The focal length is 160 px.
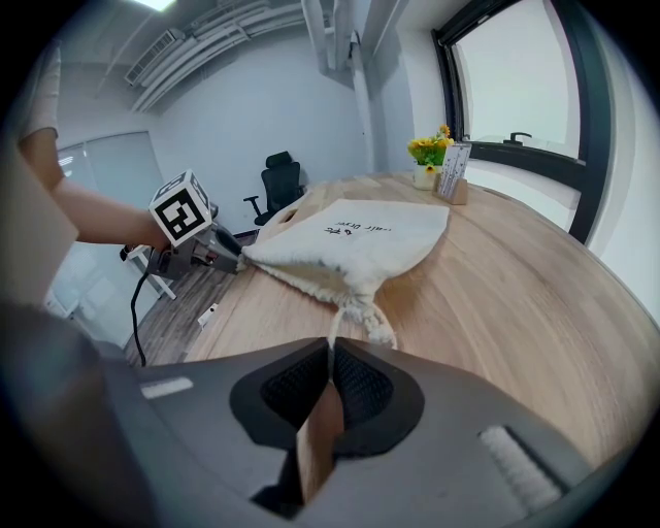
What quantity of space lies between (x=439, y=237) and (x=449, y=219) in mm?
87

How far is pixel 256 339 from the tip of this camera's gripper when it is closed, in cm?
6.5

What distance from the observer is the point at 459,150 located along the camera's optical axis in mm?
255

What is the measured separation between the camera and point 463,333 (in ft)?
0.30

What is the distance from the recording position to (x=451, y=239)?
0.19 m

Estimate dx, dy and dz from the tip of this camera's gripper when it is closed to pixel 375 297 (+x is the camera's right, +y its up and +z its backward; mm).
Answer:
(47, 20, -33)

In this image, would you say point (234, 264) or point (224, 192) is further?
point (224, 192)

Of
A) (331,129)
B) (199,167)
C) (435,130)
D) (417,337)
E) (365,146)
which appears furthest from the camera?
(199,167)

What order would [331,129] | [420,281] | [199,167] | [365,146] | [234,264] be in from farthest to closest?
[199,167] → [331,129] → [365,146] → [234,264] → [420,281]

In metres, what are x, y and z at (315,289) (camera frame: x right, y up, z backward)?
(-0.018, -0.029, -0.157)

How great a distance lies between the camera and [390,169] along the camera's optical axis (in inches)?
55.42

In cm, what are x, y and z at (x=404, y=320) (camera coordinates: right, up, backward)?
(5.8, -4.8, -11.5)

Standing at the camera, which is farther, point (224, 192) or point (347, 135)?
point (224, 192)

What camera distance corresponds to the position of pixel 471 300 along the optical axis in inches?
4.42

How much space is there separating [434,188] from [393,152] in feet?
3.94

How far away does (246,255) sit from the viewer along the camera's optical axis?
23.8cm

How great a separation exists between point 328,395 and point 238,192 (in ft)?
8.50

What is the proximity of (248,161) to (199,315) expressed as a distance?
195.4cm

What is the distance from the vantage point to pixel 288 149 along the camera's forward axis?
5.485ft

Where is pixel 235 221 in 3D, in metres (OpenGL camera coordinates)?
(-1.576, 0.654, -2.246)

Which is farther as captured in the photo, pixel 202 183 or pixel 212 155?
pixel 202 183

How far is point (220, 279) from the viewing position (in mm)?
1586

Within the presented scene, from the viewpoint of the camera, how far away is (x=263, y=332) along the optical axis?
0.418 feet

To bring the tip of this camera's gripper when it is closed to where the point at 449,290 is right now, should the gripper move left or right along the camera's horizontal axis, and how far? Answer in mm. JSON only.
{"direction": "right", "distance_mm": 118}

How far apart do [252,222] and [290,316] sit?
254.8 centimetres

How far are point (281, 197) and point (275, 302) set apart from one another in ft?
6.33

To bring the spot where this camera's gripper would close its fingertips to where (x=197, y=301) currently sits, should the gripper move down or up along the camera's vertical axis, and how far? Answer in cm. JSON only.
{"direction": "down", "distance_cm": 38.3}
